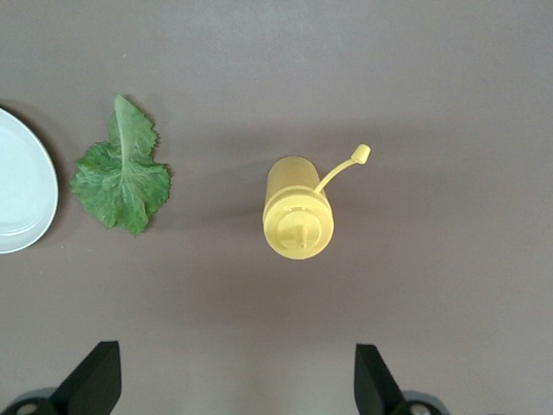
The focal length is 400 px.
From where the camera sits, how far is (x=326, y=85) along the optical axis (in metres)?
0.468

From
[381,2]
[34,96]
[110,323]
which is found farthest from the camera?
[110,323]

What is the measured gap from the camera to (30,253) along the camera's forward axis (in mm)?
541

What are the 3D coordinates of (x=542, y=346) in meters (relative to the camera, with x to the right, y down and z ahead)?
(0.386, 0.202, 0.582)

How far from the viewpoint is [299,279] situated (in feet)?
1.805

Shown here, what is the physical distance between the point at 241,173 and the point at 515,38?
1.148 ft

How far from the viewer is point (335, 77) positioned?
1.525ft

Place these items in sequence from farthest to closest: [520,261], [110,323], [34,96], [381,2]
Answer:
1. [110,323]
2. [520,261]
3. [34,96]
4. [381,2]

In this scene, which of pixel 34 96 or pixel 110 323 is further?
pixel 110 323

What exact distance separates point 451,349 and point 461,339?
2.2cm

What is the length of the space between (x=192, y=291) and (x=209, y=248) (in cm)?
7.3

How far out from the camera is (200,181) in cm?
50.7

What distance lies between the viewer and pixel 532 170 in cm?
49.8

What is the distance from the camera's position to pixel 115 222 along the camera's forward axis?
1.690 ft

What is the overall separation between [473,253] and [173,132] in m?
0.422

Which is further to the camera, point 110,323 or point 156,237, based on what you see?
point 110,323

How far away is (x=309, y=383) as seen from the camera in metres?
0.607

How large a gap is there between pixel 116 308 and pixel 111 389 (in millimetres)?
466

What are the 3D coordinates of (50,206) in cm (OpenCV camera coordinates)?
(-29.0, -0.1, 50.2)

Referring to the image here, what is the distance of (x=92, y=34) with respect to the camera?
1.480 ft

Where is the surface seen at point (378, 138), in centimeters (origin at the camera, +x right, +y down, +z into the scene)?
(12.4, -8.4, 48.7)

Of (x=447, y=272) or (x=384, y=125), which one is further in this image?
(x=447, y=272)

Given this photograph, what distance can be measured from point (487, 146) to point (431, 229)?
0.121m
